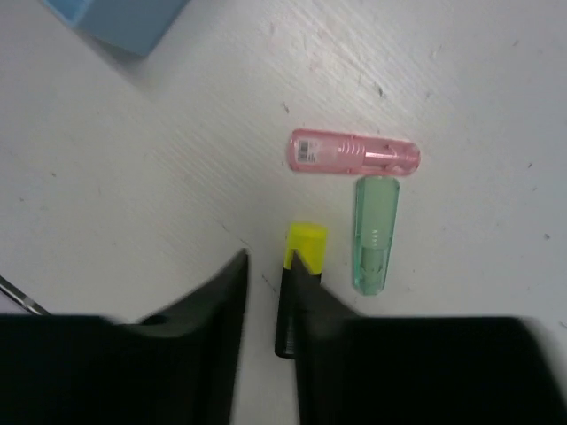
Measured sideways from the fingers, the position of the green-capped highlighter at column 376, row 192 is 2.6 in to the right.
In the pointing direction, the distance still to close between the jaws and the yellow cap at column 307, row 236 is 2.2 in.
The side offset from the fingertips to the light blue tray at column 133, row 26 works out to 3.1 in to the left.
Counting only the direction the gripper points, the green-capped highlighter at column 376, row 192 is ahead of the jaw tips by 3.0 in.
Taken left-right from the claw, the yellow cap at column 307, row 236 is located 0.9 in to the right.
